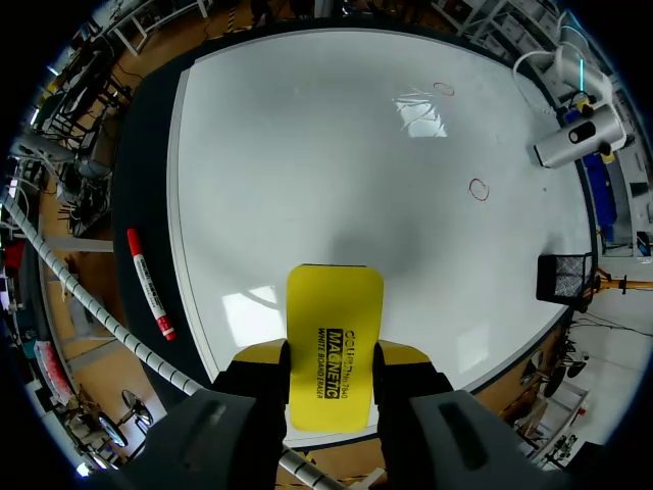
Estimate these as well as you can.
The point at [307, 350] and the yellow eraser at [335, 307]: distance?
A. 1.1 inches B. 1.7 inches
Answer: A.
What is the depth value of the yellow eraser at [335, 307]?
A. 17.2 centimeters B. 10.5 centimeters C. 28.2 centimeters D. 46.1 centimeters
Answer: B.
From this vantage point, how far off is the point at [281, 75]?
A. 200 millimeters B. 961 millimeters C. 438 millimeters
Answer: A.
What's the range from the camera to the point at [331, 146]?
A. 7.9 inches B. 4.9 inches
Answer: A.
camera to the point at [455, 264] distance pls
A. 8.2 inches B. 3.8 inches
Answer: A.
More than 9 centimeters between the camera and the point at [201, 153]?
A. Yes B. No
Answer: A.
